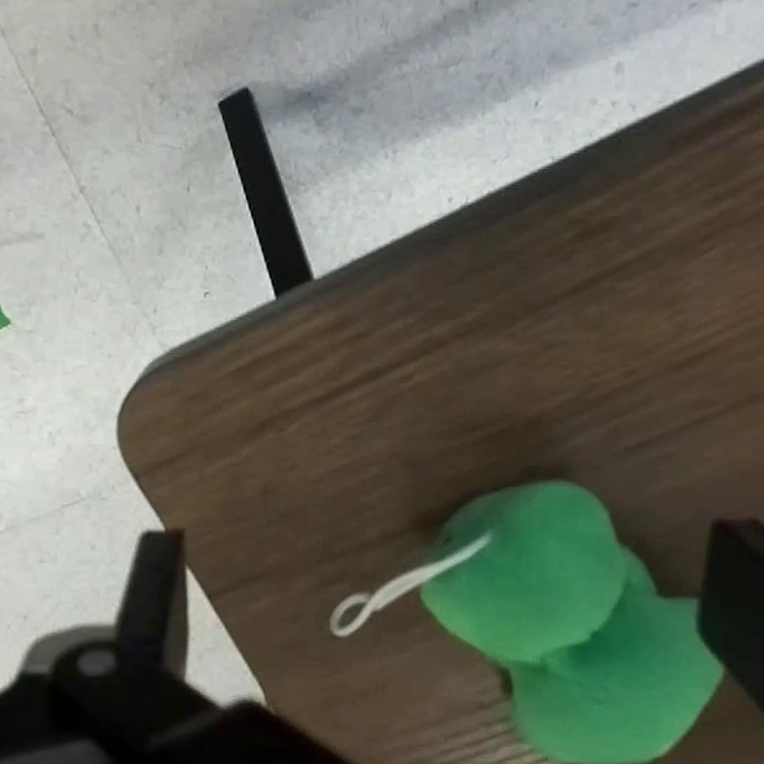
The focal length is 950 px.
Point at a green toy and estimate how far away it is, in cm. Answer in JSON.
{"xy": [539, 590], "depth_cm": 16.2}
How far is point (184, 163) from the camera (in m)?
0.831
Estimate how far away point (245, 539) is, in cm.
20.9
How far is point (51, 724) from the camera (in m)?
0.112
